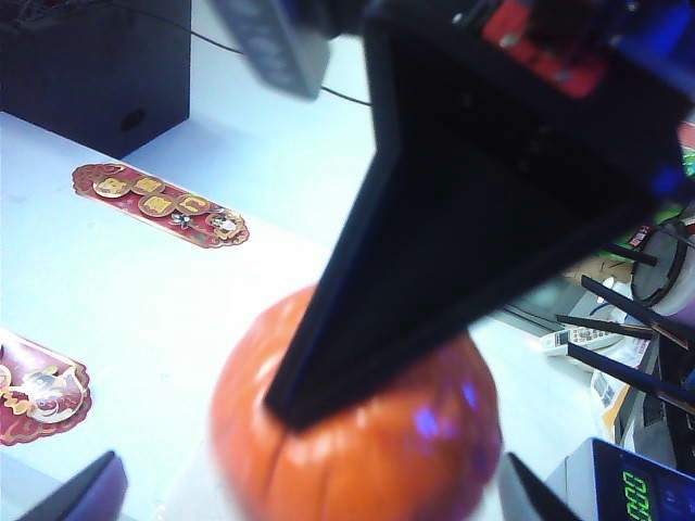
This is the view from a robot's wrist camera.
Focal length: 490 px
(1) Pixel [133, 134] and pixel [21, 307]: distance, in meters?
Solution: around 0.78 meters
(2) Which one is deeper in the image, pixel [370, 358] or pixel [133, 134]?
Solution: pixel [133, 134]
(3) Please report how much more distance separates the camera from pixel [191, 197] than from pixel [200, 416]. Answer in meters.
Solution: around 0.36 meters
(4) Taking depth into account, what's the distance between pixel [58, 186] and pixel [191, 197], in meters?
Solution: around 0.26 meters
(5) distance pixel [130, 315] and pixel [370, 358]
Answer in meters.
Solution: around 0.81 meters
